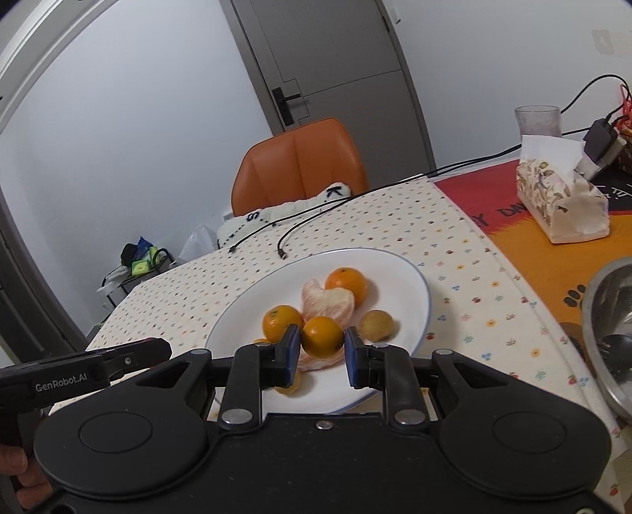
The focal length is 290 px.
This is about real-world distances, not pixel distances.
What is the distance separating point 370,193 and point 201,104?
57.96 inches

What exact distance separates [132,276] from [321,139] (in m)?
1.678

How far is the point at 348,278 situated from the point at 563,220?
0.792ft

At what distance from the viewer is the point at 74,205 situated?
1648 millimetres

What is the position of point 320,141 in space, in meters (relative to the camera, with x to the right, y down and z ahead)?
(-0.014, -0.366, 0.851)

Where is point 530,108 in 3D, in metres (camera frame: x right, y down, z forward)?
(0.305, -0.226, 0.315)

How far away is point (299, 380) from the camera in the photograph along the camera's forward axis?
22.6cm

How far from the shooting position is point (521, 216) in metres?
0.323

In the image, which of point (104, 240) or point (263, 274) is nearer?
point (263, 274)

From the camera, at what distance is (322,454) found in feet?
0.154

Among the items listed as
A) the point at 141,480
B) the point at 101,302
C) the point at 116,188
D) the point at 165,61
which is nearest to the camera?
the point at 141,480

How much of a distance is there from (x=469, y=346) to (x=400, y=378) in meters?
0.161

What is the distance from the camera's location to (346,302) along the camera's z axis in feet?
0.773

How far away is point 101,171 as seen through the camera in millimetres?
1569

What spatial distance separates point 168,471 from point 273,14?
1898 mm

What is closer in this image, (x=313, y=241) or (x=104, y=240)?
(x=313, y=241)

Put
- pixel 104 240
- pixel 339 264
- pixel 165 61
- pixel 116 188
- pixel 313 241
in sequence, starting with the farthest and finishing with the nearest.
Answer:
pixel 104 240
pixel 116 188
pixel 165 61
pixel 313 241
pixel 339 264

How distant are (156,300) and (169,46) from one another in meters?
1.695

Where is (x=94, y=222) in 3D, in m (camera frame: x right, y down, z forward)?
(-1.767, -0.294, 1.740)

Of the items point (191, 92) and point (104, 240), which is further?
point (104, 240)

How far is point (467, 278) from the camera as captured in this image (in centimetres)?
26.7

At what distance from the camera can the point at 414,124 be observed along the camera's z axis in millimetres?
1599

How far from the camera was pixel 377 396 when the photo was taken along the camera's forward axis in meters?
0.198
